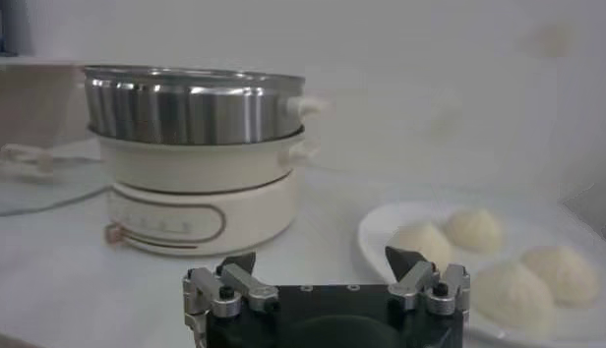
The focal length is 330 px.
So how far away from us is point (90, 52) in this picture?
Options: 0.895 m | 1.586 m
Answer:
0.895 m
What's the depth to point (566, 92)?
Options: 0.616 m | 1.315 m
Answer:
0.616 m
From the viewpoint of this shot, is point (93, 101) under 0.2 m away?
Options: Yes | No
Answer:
No
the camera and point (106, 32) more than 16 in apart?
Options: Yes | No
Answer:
Yes
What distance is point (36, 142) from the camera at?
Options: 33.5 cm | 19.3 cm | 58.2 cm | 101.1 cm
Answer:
101.1 cm
